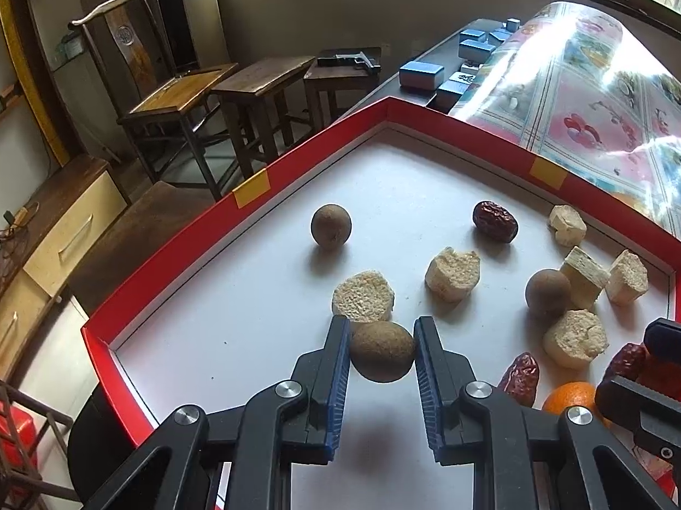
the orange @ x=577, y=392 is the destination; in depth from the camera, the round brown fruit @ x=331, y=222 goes closer
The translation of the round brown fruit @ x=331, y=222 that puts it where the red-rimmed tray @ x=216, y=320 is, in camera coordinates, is 6 cm left, 5 cm down and 2 cm back.
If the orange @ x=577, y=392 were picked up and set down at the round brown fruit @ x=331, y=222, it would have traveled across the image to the left.
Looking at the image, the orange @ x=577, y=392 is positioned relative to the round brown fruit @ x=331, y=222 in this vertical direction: down.
